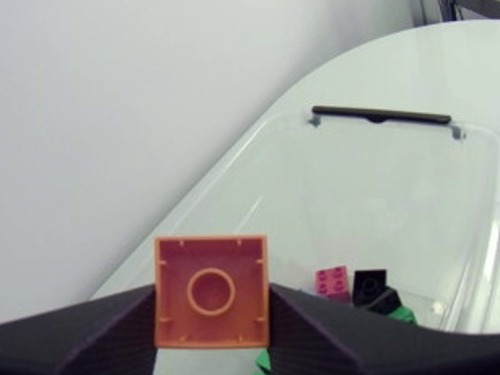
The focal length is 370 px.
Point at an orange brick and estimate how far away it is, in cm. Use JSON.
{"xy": [210, 268], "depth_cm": 10.3}
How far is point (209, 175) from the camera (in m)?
0.596
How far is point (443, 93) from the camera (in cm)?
49.9
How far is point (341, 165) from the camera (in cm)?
27.6
